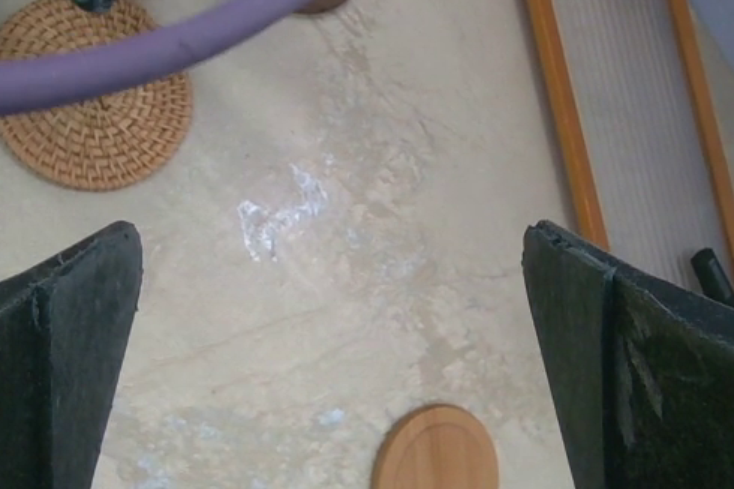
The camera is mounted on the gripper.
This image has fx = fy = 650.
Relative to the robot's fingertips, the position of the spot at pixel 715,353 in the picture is lower.
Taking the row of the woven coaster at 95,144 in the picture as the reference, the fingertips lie below it.
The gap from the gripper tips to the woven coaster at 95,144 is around 205 millimeters.
